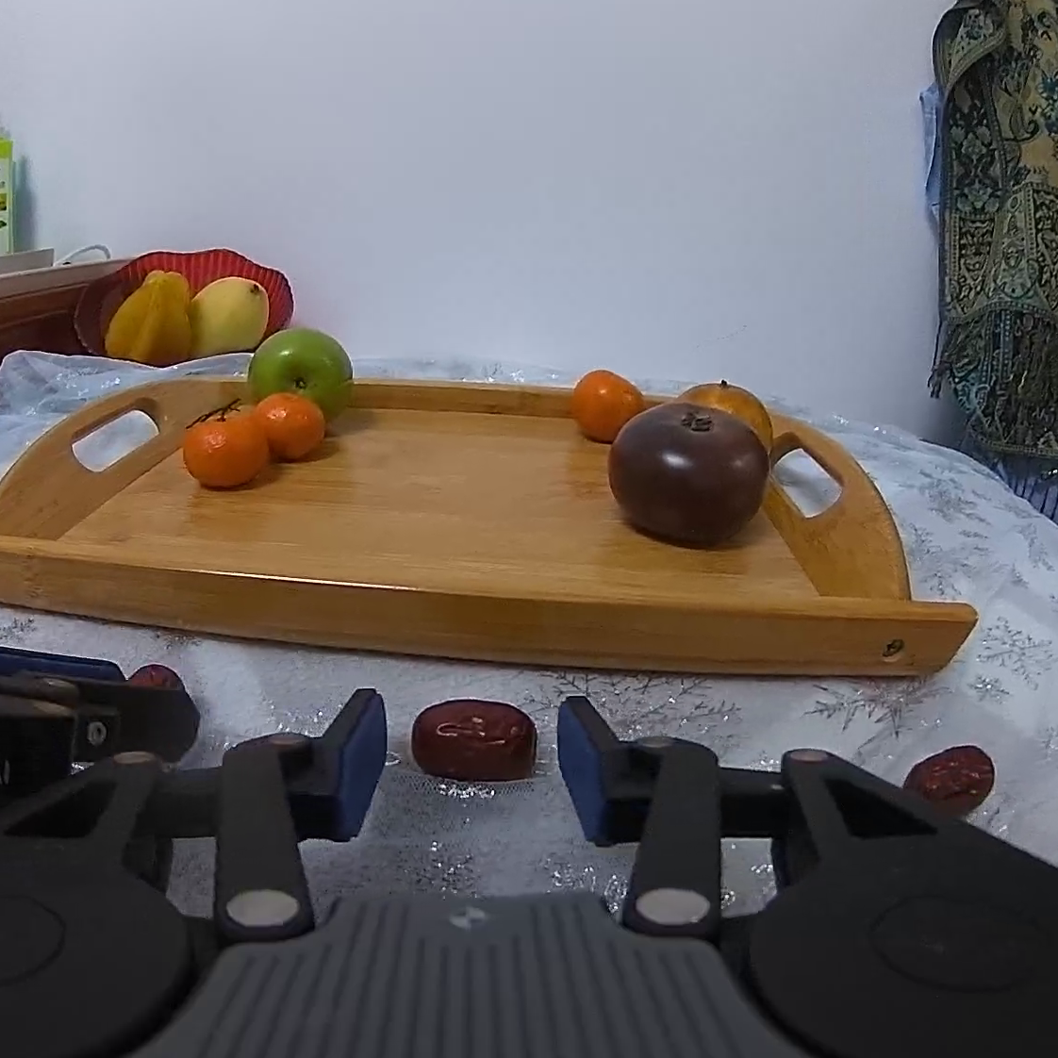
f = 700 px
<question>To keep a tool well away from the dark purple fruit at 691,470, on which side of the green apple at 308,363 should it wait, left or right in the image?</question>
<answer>Left.</answer>
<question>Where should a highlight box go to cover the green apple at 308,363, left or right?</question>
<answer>Left.</answer>
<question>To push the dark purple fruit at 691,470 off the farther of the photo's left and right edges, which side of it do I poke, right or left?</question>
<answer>Right.</answer>
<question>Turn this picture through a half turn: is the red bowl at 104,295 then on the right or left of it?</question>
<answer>Right.</answer>
